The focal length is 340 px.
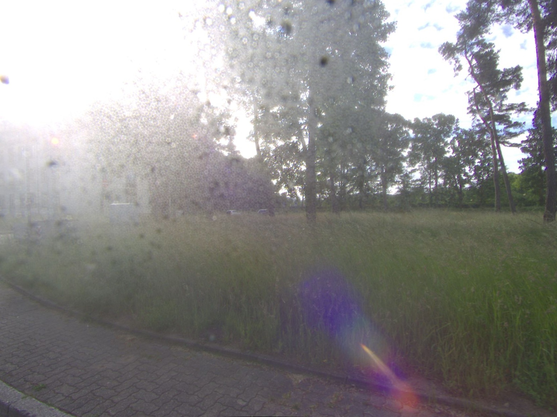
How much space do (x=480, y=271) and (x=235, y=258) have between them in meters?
2.67

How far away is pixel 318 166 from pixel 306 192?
318 cm

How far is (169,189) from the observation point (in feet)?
85.6

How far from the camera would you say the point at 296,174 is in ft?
70.6

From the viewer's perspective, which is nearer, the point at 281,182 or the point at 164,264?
the point at 164,264

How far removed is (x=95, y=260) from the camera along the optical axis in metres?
5.52

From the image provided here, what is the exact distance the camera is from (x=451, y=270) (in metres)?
3.33

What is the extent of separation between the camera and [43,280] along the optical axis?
5.73 metres

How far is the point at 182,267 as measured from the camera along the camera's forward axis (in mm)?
4671

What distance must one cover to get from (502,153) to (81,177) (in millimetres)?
50796

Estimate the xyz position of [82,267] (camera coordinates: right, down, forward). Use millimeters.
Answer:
(-3242, 938, 5494)

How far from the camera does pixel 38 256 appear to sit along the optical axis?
706cm

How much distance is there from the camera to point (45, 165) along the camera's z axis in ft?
158

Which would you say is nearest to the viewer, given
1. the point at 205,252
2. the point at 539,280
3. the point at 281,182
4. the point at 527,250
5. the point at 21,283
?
the point at 539,280

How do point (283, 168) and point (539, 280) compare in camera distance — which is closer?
point (539, 280)

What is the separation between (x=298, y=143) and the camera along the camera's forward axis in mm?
20668

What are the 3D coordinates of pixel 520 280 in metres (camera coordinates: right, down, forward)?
(2.30, 0.66, 3.35)

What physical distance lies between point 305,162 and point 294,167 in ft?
3.17

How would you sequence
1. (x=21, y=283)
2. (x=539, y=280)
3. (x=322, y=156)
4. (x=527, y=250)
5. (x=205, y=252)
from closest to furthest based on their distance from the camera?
(x=539, y=280) → (x=527, y=250) → (x=205, y=252) → (x=21, y=283) → (x=322, y=156)

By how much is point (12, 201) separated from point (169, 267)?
206 feet

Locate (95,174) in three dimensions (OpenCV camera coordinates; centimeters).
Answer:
(-2542, -455, 4636)

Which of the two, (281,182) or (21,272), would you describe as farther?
(281,182)

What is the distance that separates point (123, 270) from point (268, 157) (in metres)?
14.8
